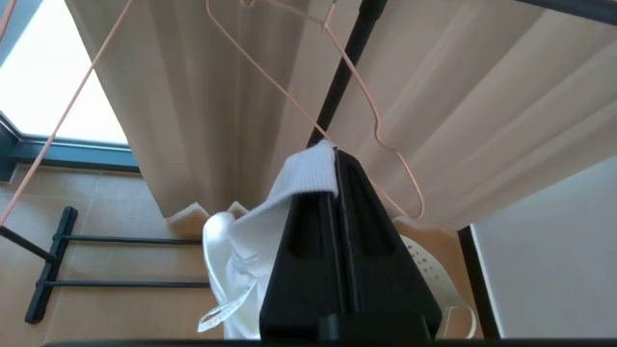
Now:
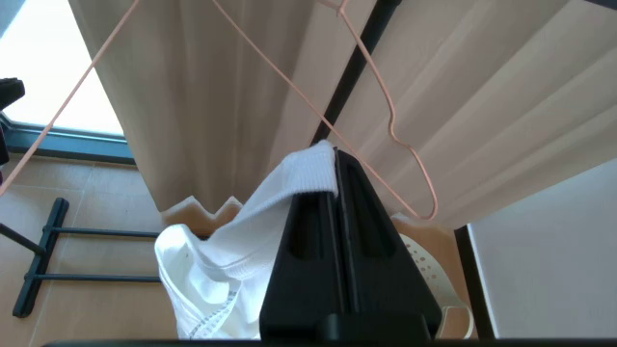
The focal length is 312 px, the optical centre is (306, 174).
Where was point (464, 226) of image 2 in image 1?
[467, 227]
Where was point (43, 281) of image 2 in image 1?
[54, 288]
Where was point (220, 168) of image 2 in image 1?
[222, 174]
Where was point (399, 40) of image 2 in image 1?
[389, 48]
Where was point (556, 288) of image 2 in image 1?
[559, 287]
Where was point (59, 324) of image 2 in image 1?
[69, 329]
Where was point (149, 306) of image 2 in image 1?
[156, 310]
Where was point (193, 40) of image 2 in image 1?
[191, 54]
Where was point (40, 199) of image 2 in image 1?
[49, 208]
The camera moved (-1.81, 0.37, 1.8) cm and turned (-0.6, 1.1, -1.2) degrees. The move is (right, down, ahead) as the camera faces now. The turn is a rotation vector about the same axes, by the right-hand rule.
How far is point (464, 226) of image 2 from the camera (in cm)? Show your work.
Match in image 1: (467, 227)
Lens distortion: small
Without the rotation = (467, 227) rotated by (0.6, -1.1, 1.2) degrees = (458, 226)
Parallax in x = 458 - 464 = -6 px, too small to triangulate
Depth by eye ≈ 140.2 cm
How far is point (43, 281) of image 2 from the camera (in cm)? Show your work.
Match in image 1: (54, 288)
Lens distortion: small
Without the rotation = (54, 288) rotated by (0.6, -1.1, 1.2) degrees = (43, 281)
Parallax in x = 43 - 43 = 0 px, too small to triangulate
Depth by eye ≈ 100.9 cm
